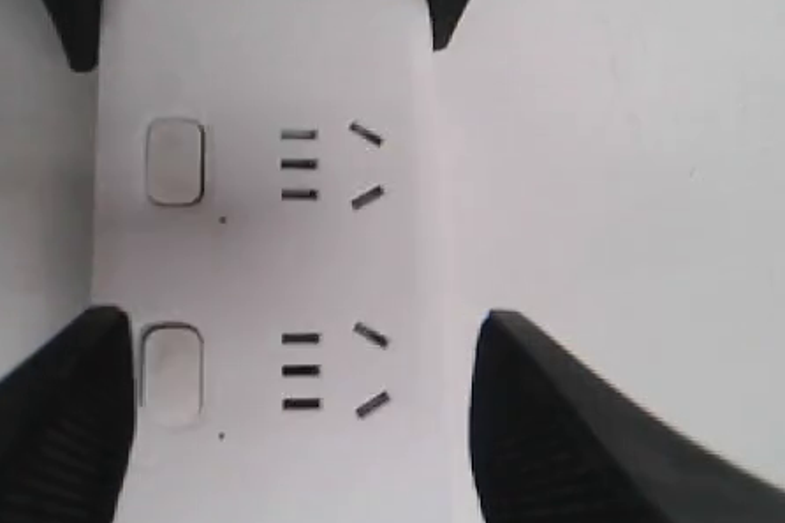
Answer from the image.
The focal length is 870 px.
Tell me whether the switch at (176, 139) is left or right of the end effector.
left

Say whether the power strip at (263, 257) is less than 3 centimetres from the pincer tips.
No.

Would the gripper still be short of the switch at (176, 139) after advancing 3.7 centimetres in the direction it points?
Yes.

